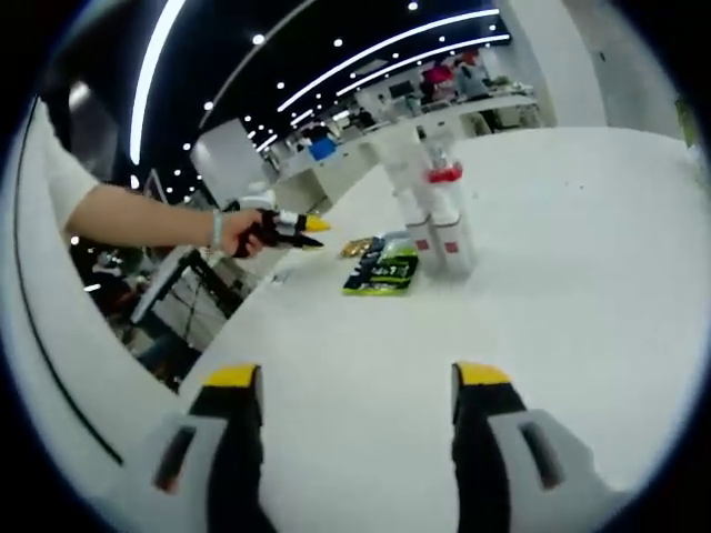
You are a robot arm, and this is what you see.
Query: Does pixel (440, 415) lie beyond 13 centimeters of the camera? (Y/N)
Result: Y
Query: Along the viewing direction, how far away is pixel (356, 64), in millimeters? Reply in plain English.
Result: From the lens, pixel (356, 64) is about 4199 millimeters away.
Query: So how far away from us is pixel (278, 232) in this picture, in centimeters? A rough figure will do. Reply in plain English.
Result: From the viewpoint of this photo, pixel (278, 232) is 41 centimeters away.
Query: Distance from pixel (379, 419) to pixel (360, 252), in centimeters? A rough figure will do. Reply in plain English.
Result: The distance separating pixel (360, 252) and pixel (379, 419) is roughly 31 centimeters.
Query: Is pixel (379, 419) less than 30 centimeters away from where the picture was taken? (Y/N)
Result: Y
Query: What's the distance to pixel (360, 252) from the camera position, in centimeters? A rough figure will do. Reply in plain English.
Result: From where the picture was taken, pixel (360, 252) is about 44 centimeters away.
